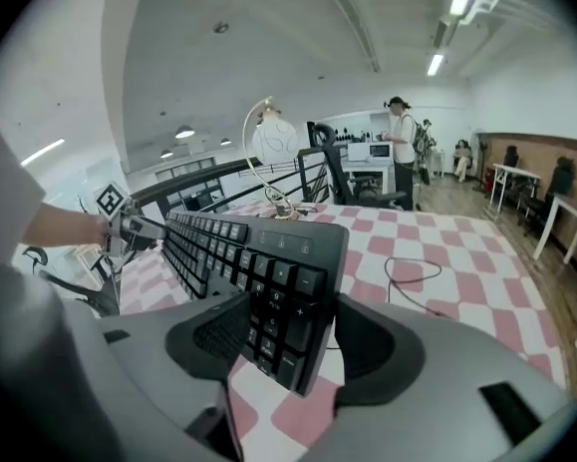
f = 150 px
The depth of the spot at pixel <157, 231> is 316 millimeters.
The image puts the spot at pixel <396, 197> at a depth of 865 millimeters.
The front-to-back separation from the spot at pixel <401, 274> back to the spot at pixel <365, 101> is 3929 millimeters.
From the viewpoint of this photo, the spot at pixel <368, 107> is 4279 millimeters away.
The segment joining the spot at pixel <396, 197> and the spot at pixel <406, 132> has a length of 1472 millimeters.
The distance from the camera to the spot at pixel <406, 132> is 1443 millimeters.
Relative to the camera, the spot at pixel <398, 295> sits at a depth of 228 millimeters.
